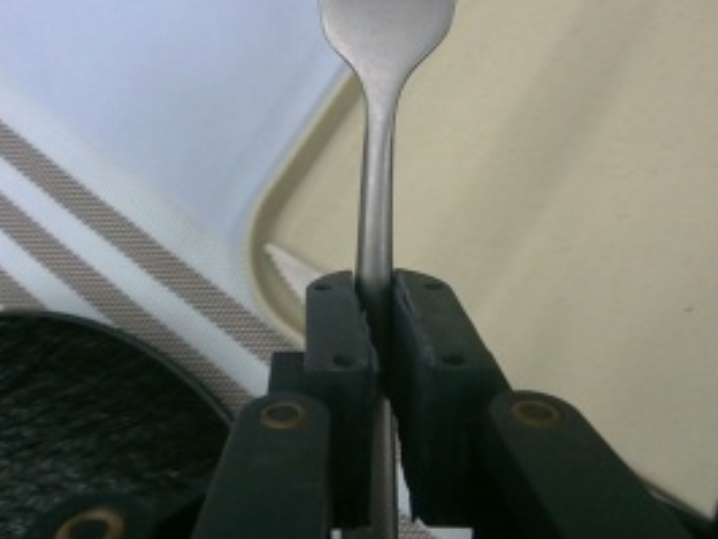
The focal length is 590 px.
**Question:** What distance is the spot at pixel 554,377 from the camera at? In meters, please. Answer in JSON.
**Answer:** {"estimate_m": 0.191}

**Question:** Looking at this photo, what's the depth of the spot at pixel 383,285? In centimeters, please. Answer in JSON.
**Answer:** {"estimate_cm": 8.9}

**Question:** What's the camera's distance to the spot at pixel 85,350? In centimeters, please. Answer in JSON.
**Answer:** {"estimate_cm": 19.2}

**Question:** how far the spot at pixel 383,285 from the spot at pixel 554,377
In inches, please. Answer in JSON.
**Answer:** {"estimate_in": 4.8}

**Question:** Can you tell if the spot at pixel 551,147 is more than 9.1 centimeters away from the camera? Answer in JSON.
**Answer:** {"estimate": true}

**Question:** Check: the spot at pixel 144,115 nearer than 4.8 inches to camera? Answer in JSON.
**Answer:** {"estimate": false}

